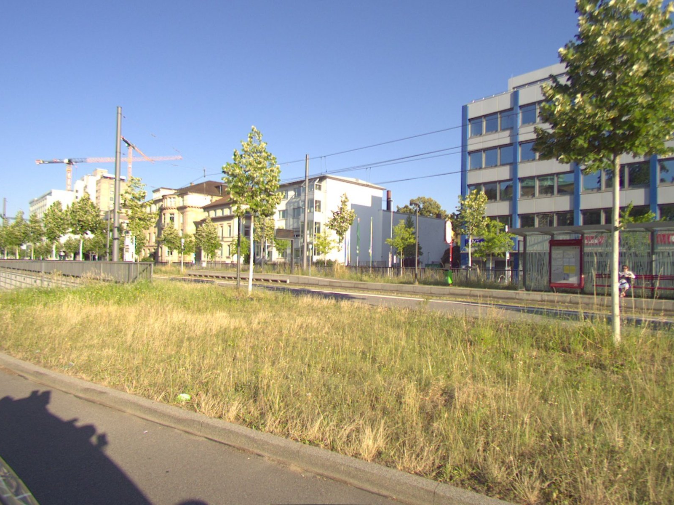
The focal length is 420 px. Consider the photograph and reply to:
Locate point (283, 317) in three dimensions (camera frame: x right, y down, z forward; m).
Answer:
(-1.27, 1.48, 9.79)

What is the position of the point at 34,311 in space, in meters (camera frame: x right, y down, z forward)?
(-7.37, 1.40, 9.96)

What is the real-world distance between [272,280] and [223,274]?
41.2 ft

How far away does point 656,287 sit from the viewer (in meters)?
16.7

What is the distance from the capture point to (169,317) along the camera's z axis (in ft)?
34.3

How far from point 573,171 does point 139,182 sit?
34.0m

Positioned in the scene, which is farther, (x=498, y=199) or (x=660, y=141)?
(x=498, y=199)

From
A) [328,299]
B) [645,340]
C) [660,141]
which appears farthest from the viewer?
[328,299]

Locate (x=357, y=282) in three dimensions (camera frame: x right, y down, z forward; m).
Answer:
(1.36, 1.96, 28.11)

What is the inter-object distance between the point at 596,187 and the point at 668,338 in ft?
131

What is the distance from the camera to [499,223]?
41083mm

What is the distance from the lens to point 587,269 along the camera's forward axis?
60.3ft

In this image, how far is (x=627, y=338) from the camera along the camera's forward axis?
19.6 ft

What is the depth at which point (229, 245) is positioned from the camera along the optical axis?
2550 inches

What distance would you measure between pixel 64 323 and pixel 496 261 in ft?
127

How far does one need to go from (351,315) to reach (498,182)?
35.5 metres

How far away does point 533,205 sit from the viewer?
38.6m

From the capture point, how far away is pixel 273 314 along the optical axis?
10240 millimetres

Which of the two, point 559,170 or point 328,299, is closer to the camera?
point 328,299

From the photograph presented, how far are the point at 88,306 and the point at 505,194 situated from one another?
128 ft

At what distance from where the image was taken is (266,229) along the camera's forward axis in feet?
123

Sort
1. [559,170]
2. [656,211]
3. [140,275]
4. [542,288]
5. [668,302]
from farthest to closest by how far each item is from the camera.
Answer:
1. [559,170]
2. [656,211]
3. [542,288]
4. [140,275]
5. [668,302]

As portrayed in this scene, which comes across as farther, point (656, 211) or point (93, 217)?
point (656, 211)
